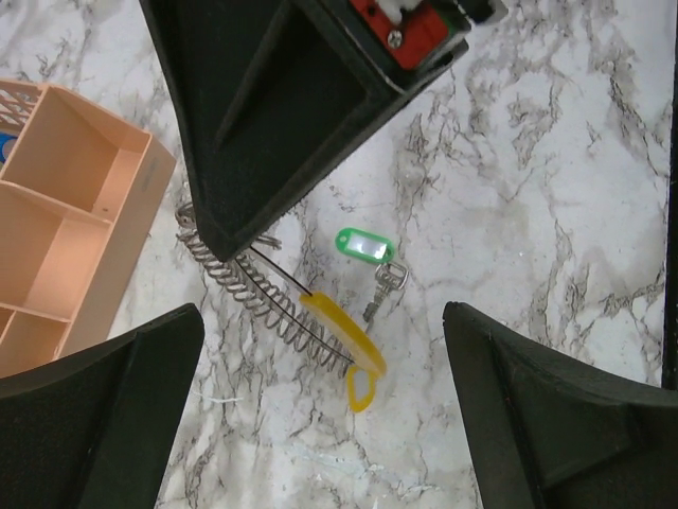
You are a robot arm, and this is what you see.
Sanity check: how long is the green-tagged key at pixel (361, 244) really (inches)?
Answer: 1.9 in.
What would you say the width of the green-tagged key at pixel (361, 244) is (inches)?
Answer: 0.9 in.
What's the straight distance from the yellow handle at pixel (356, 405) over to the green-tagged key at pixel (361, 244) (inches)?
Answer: 4.9 in.
